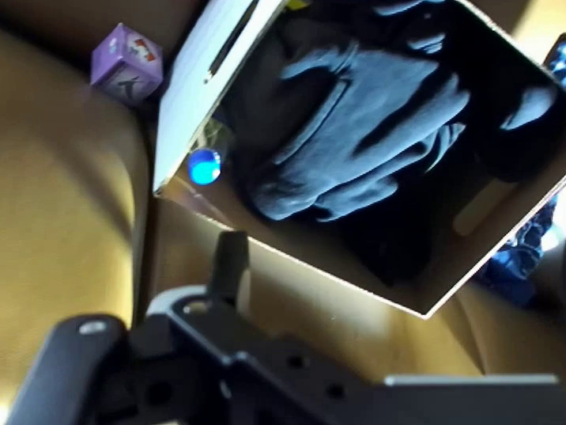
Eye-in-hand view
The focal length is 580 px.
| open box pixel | (210,60) |
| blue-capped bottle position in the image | (203,166) |
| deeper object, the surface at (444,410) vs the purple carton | the purple carton |
